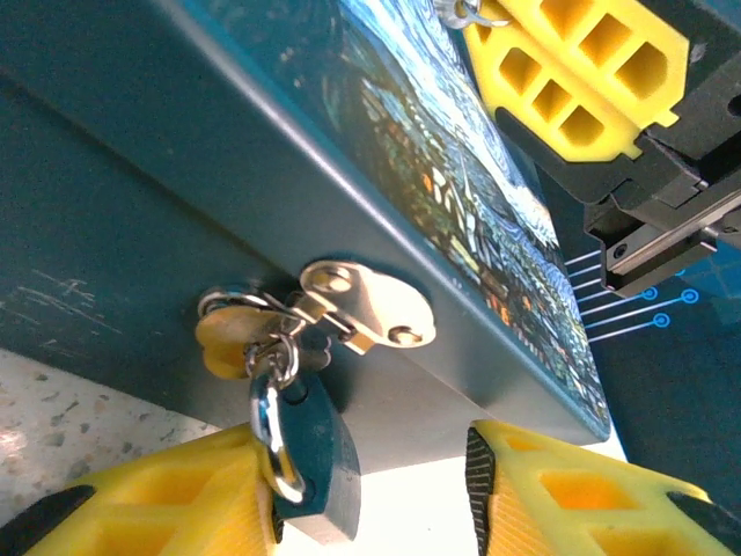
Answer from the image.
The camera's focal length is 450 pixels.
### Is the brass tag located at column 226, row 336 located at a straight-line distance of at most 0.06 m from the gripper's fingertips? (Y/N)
Y

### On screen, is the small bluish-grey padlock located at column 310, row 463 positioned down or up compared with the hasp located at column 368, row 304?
down

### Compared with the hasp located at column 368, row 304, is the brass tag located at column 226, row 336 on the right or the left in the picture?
left

